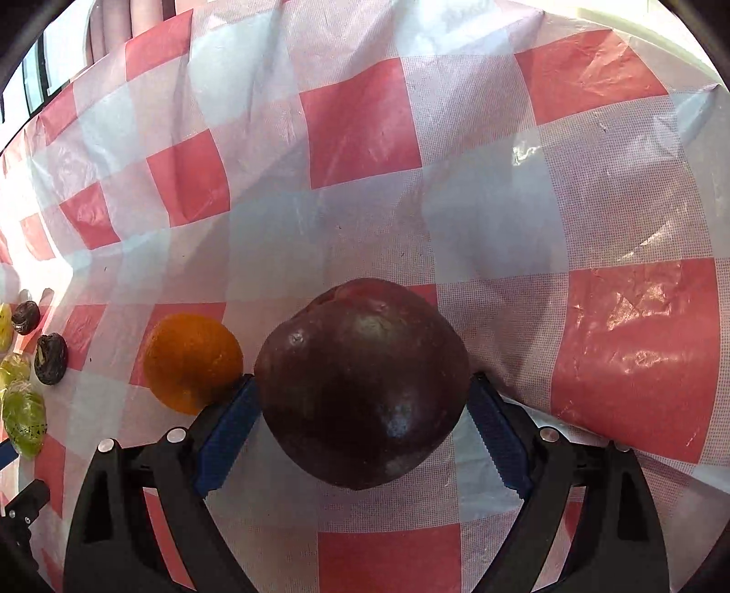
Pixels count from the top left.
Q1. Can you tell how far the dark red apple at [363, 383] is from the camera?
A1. 64 millimetres

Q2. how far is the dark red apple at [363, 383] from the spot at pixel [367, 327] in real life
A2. 14 millimetres

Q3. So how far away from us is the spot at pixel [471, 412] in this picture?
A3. 100 millimetres

